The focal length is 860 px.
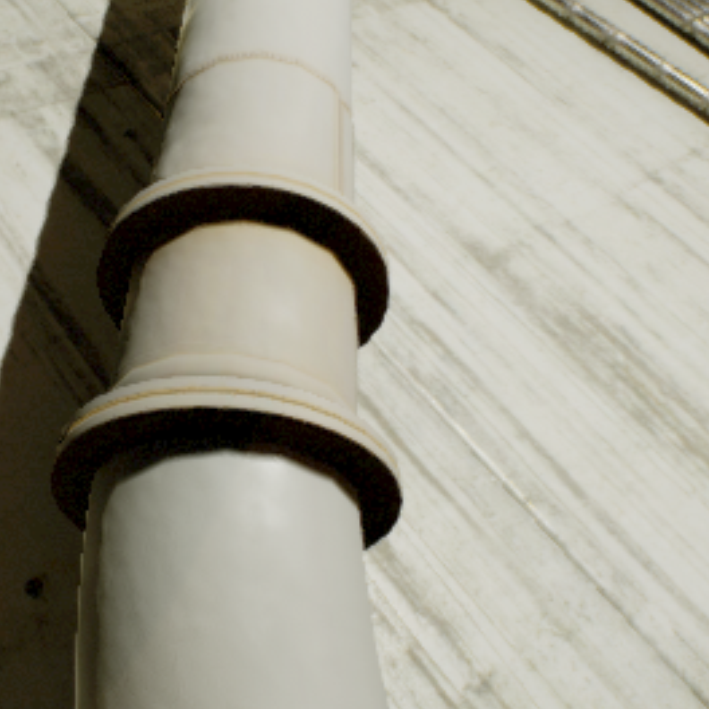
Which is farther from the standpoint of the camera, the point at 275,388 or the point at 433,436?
the point at 433,436

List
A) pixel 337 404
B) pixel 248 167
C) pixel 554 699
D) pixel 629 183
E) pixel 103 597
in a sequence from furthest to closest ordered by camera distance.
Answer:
pixel 629 183 > pixel 554 699 > pixel 248 167 > pixel 337 404 > pixel 103 597

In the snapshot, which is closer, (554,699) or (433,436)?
(554,699)

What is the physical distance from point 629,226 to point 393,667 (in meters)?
2.54

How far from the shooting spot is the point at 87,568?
138 cm

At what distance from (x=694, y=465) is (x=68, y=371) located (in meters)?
2.33

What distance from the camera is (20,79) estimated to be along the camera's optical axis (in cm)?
358

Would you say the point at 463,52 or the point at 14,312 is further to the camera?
the point at 463,52

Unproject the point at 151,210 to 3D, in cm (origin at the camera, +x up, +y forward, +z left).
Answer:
(29, 169, 42)

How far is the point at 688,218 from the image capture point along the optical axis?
178 inches

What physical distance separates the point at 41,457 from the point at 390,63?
2.93 meters

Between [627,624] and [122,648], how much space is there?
7.13 ft

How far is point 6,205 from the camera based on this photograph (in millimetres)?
3135

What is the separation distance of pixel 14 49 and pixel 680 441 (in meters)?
3.23

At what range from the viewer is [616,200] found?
4.43 m

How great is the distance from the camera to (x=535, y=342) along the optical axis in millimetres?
3661

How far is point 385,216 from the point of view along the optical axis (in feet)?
12.5

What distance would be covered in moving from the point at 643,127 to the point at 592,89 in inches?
13.3

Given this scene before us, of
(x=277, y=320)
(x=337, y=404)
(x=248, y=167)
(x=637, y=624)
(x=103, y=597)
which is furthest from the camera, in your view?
(x=637, y=624)

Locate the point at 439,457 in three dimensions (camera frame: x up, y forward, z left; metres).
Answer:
(-0.36, 3.15, -0.27)

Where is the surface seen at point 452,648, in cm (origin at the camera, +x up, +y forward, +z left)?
(-89, 273, -27)

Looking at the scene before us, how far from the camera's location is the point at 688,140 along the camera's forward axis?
16.3 feet

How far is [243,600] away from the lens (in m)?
1.25
